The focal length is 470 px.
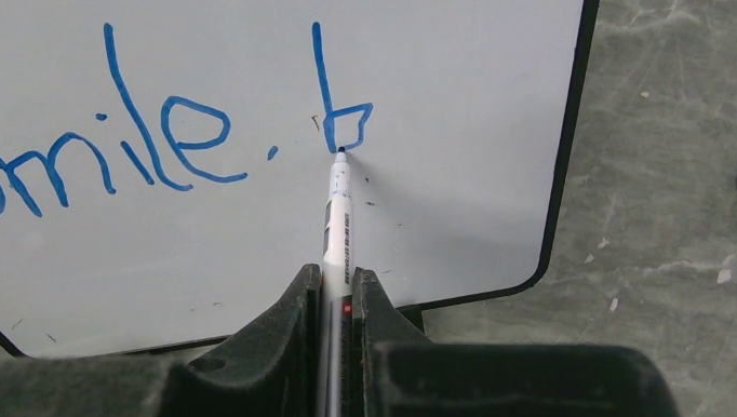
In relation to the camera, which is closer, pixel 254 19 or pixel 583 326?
pixel 254 19

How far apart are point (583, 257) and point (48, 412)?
0.315m

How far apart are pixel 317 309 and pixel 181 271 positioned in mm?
138

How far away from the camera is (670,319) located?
0.293m

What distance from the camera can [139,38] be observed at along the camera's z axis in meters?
0.161

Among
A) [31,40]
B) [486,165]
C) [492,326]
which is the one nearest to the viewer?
[31,40]

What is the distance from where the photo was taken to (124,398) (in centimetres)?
3.4

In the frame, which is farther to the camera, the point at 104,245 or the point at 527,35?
the point at 104,245

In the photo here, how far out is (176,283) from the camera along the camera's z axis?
238mm

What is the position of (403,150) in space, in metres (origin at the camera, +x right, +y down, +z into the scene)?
(0.015, -0.025, 0.203)

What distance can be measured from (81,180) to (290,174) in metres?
0.087

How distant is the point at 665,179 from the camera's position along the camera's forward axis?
319 millimetres

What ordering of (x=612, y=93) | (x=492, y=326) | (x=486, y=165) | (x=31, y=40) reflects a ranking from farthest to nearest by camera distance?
(x=612, y=93) > (x=492, y=326) > (x=486, y=165) > (x=31, y=40)

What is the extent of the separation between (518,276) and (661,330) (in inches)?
4.35

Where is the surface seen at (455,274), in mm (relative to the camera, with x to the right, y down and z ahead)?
(47, 36, 255)

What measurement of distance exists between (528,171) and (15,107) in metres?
0.210

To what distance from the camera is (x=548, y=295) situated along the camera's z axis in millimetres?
296

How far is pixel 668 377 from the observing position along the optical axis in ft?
0.928

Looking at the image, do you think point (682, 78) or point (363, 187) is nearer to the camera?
point (363, 187)

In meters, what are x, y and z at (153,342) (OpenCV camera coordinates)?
(-0.124, 0.077, 0.264)

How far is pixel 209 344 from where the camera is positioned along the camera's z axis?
0.890ft

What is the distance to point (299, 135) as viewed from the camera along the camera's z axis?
19.2 centimetres

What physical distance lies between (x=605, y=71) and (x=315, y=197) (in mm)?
252
